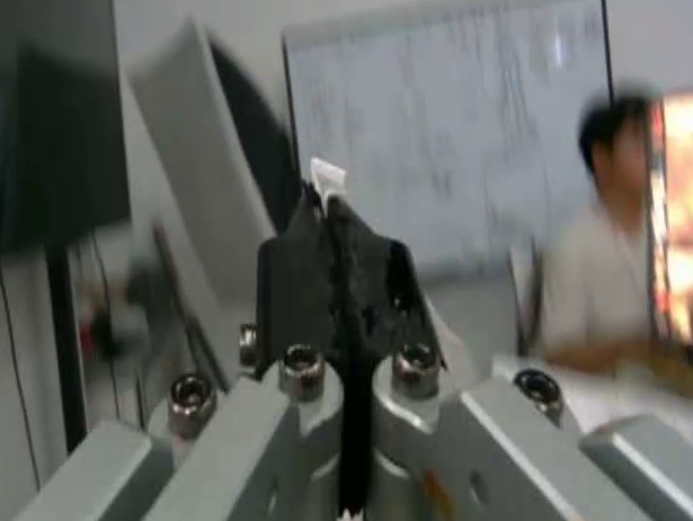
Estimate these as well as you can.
**Question:** please estimate depth for the spot at pixel 408,126
Use meters.
**Answer:** Approximately 2.83m.

**Question:** please estimate depth for the spot at pixel 568,306
Use meters.
**Answer:** It's about 1.88m away.

**Question:** Give an estimate of the distance between the spot at pixel 531,191 and the spot at pixel 371,148. Use meters.
**Answer:** That's roughly 0.85m.

**Question:** Can you tell how far the spot at pixel 398,113 is from the camera, in meters?
**Answer:** The camera is 2.81m from the spot at pixel 398,113.

**Question:** From the camera, how far is the spot at pixel 437,46, in meters?
**Answer:** Its depth is about 2.81m.

